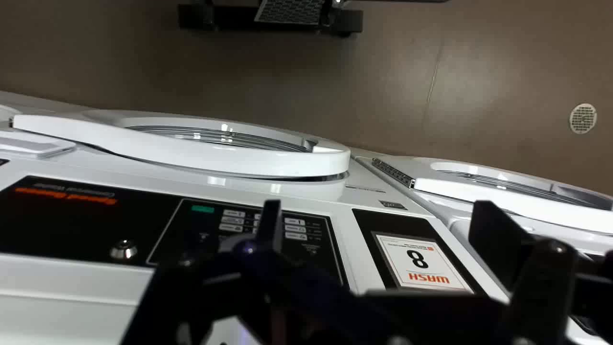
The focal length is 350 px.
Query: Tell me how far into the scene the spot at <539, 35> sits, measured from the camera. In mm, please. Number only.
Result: 1321
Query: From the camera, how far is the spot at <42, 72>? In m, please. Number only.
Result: 1.179
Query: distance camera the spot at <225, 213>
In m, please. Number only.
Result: 0.400
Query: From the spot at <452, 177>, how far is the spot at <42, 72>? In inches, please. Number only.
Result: 51.9
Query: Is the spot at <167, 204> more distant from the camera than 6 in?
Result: Yes.
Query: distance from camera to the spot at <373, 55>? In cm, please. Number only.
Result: 128.3
